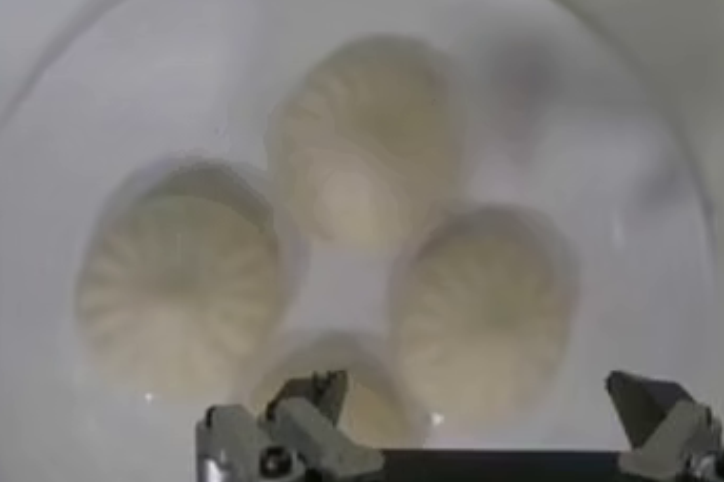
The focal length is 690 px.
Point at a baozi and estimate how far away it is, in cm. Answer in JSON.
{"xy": [367, 137], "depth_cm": 29.6}
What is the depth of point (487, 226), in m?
0.307
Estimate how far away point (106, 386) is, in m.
0.284
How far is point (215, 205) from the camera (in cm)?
28.6
